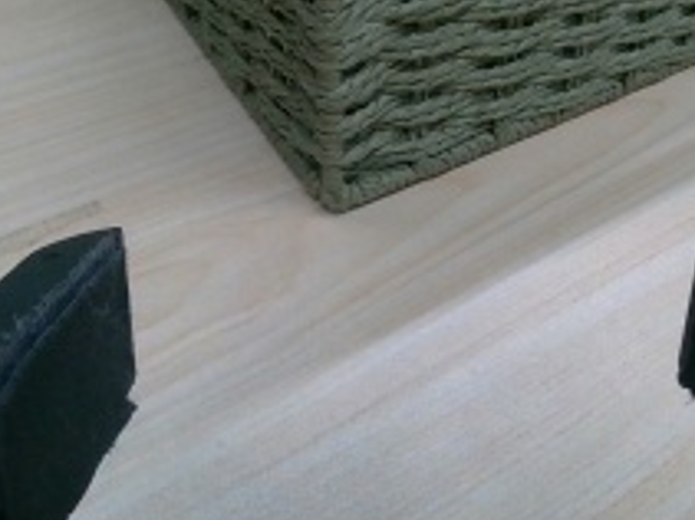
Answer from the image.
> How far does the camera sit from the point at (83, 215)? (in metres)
Around 0.222 metres.
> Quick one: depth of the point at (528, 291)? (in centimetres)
20.0 centimetres or so.
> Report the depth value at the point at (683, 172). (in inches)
I'd say 9.0 inches.
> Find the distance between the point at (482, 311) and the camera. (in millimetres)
197 millimetres, roughly.
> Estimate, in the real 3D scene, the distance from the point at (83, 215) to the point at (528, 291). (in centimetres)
About 13.6 centimetres.
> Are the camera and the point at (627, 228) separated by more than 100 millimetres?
yes
